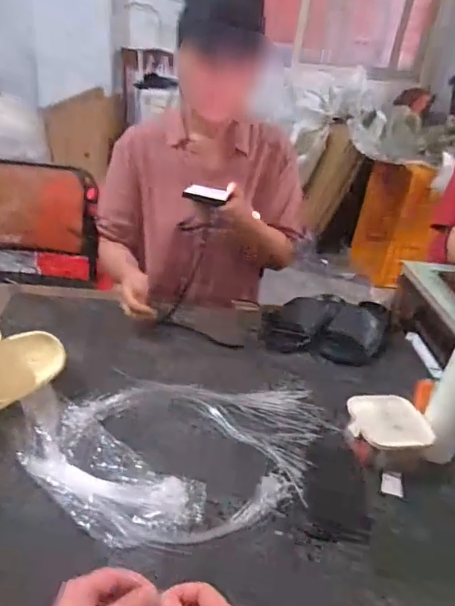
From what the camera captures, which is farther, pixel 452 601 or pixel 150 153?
pixel 150 153

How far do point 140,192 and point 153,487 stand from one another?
711 mm

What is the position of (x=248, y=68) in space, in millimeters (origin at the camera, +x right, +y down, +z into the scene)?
(38, -459, 1040)

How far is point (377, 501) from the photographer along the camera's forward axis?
27.72 inches

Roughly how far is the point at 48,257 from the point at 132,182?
1.36m

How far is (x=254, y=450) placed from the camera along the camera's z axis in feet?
2.44

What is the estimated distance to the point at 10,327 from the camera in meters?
1.02

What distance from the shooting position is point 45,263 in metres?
2.33

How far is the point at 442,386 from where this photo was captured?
749 millimetres

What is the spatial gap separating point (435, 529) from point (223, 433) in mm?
324

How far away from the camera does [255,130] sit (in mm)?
1149

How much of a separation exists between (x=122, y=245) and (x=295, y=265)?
184.5cm

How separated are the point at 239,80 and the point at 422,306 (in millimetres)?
606

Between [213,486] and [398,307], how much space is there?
678 millimetres

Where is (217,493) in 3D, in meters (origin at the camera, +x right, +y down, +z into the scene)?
(-0.014, 0.258, 0.657)

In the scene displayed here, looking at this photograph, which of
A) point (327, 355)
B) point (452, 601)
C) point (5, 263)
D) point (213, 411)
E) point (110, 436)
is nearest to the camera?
point (452, 601)

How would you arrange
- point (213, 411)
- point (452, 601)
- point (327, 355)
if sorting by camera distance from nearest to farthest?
point (452, 601), point (213, 411), point (327, 355)

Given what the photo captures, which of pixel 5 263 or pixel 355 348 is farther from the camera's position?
pixel 5 263

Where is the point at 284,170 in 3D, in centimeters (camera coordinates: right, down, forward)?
(12.9, -30.2, 119.4)

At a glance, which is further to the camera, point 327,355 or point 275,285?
point 275,285

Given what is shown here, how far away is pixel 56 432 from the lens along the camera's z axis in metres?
0.69

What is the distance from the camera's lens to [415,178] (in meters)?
2.58

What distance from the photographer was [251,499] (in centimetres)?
65.6
